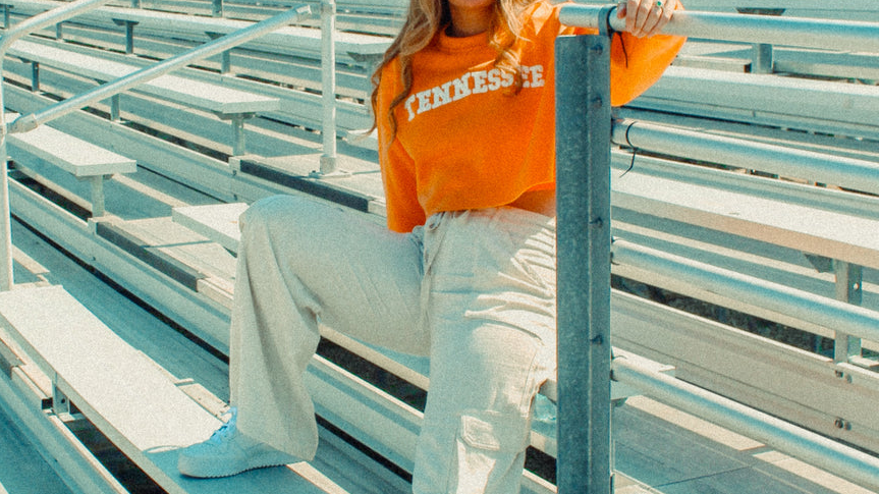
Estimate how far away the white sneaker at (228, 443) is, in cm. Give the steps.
Opposite edges: (181, 474), (285, 453)
Physical size across the line of sight ≈ 18.4 cm
Size in the image = sqrt((285 - 181)^2 + (474 - 453)^2) = 106 px
Focal length ≈ 1320 px
Depth = focal length * physical size / size in the image = 1320 * 18.4 / 106 = 229.1 cm
